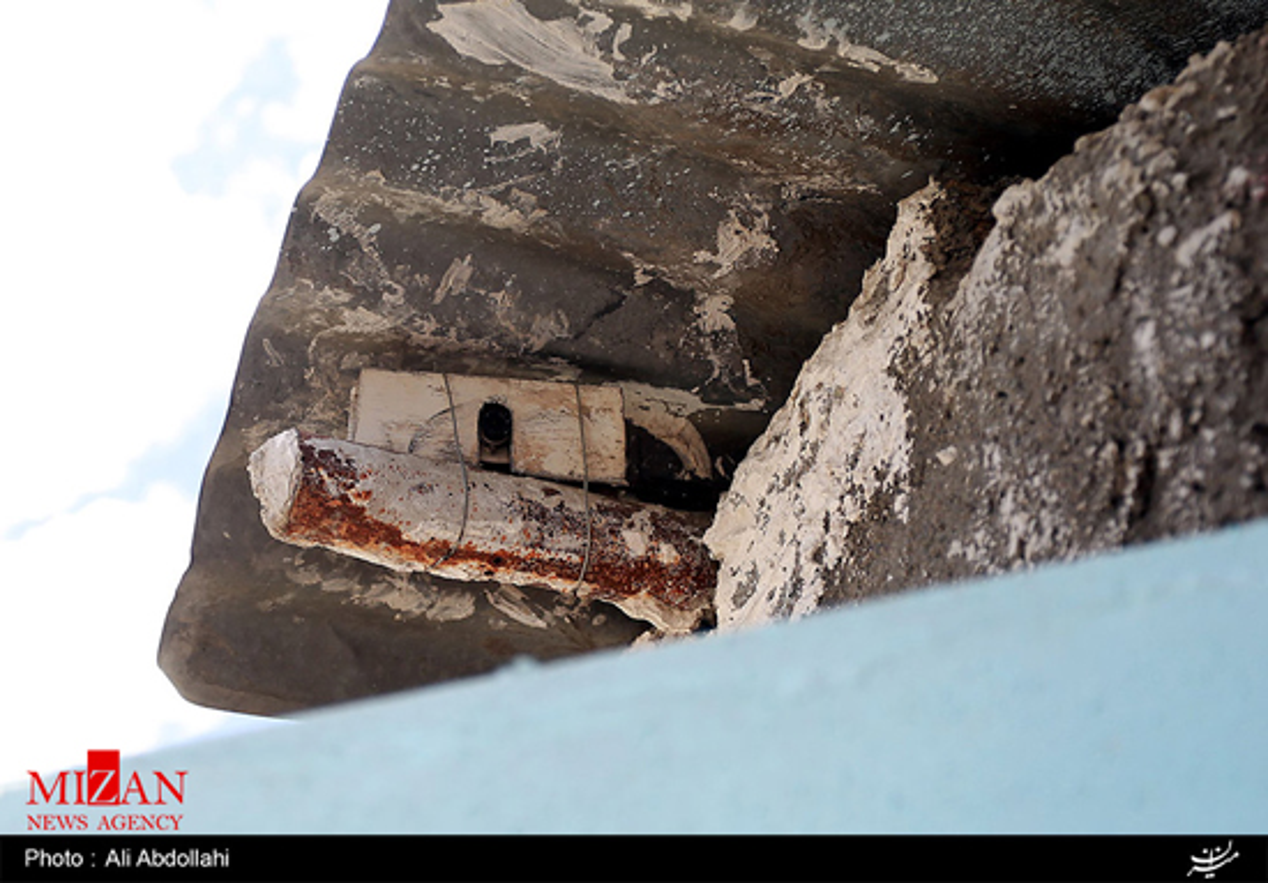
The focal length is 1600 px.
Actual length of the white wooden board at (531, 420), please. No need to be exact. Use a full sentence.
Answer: The estimated length of the white wooden board at (531, 420) is 7 inches.
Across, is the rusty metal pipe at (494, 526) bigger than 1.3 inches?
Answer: Yes
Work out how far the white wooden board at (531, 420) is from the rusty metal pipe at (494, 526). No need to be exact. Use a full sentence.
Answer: The rusty metal pipe at (494, 526) lies at a distance from the white wooden board at (531, 420) of about 3 inches.
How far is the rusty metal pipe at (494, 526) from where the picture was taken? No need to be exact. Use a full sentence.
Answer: Measured from the camera, the rusty metal pipe at (494, 526) is 39 inches away.
